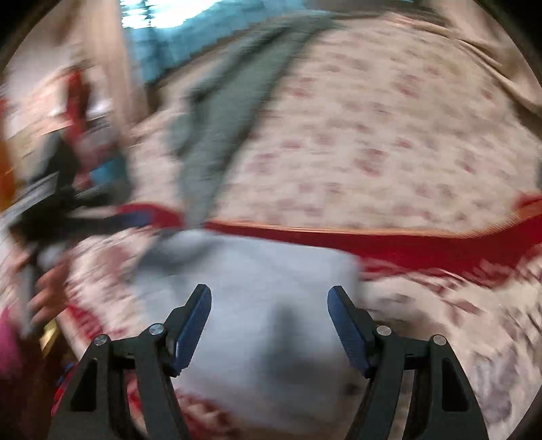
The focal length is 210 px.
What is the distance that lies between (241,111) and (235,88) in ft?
0.269

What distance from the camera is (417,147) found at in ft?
1.078

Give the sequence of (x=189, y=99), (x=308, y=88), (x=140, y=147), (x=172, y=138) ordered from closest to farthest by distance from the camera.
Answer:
(x=308, y=88) → (x=189, y=99) → (x=172, y=138) → (x=140, y=147)

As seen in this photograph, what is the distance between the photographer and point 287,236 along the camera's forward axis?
1.544ft

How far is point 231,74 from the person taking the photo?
439 millimetres

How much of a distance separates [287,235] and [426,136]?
1.310 feet

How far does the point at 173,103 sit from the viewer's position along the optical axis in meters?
0.591

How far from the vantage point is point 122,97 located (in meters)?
0.642

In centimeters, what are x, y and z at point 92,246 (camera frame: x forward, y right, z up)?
(50.9, -58.7, -4.2)

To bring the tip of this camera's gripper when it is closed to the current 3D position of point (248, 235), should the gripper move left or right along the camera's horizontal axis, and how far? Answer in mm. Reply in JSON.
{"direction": "left", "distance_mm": 49}

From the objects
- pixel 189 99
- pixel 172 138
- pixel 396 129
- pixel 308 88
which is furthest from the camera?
pixel 172 138

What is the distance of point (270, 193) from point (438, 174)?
0.390m

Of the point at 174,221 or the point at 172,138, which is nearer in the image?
the point at 172,138

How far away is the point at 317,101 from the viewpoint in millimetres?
399

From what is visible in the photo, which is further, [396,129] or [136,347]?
[396,129]

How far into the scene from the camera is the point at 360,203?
0.394 metres

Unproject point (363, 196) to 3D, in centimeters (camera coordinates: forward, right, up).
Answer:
(39.0, 19.6, 7.7)

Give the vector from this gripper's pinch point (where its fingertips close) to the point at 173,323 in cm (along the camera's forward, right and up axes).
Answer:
(-5.0, -4.3, -0.3)

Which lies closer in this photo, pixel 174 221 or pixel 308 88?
pixel 308 88

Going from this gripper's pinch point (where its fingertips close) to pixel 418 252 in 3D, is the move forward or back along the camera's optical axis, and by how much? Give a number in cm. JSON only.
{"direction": "forward", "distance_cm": 19.5}

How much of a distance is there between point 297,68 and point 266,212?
379 mm

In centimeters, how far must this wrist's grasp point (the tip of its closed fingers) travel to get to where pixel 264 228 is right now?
36.9

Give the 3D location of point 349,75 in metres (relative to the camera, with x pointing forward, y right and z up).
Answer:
(0.344, 0.183, 0.359)

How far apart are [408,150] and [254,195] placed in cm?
37.7

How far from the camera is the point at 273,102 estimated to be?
44.4cm

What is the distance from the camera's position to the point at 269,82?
15.74 inches

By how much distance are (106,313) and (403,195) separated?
0.734 m
